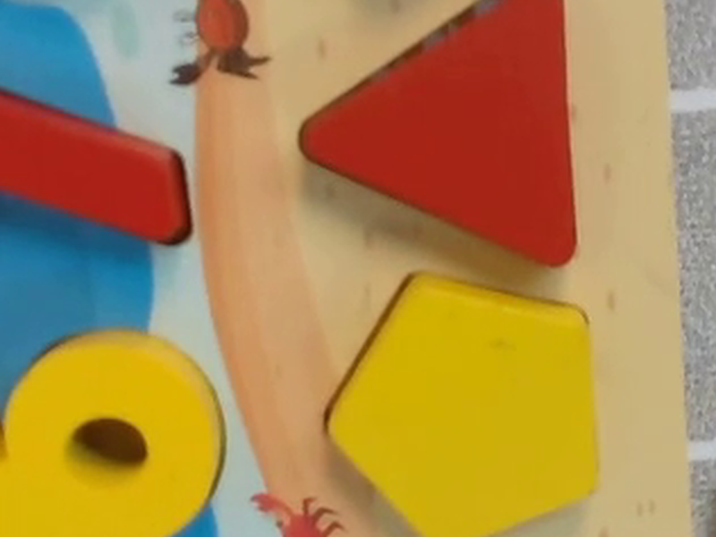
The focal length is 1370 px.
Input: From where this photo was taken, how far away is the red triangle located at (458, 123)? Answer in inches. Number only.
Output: 6.6
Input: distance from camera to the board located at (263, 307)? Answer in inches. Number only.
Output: 7.1
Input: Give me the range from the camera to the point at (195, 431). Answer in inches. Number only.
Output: 7.0
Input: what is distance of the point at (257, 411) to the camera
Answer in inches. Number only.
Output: 7.2
